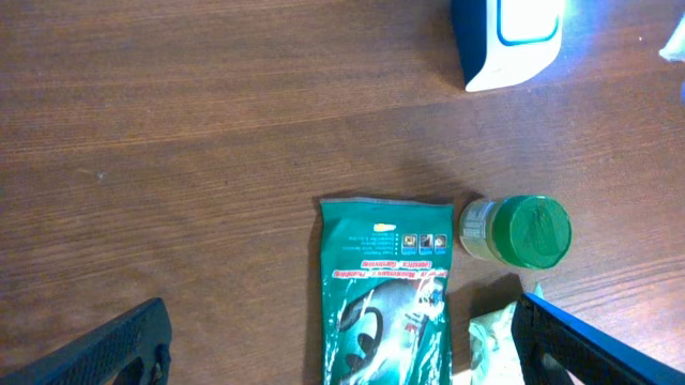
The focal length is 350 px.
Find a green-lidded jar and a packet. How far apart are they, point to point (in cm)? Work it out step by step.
Green-lidded jar: at (515, 229), depth ≈ 30.0 cm
Packet: at (386, 236), depth ≈ 34.0 cm
Offset in the image plane ≈ 10.7 cm
Depth offset = 34.0 - 30.0 = 4.0 cm
Straight-line distance = √(offset in the image plane² + depth offset²) = √(10.7² + 4.0²) = 11.4 cm
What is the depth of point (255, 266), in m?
0.327
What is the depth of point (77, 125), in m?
0.300
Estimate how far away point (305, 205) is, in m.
0.342
